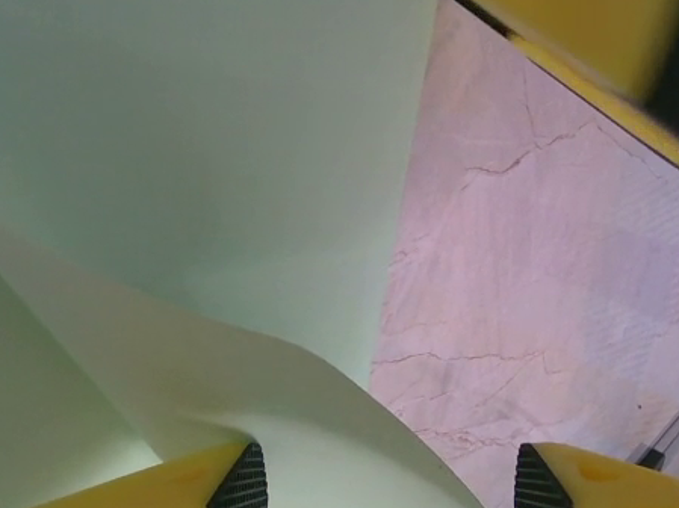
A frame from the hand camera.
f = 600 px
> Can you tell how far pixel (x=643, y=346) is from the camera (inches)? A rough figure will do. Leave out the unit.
13
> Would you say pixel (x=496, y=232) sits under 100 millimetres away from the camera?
no
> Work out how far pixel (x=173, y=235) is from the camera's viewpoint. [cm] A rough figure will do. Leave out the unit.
9
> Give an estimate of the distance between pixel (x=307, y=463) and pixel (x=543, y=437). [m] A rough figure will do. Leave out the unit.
0.17
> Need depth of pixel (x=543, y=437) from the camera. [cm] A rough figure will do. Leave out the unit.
25
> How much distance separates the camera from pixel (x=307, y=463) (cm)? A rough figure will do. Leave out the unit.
12
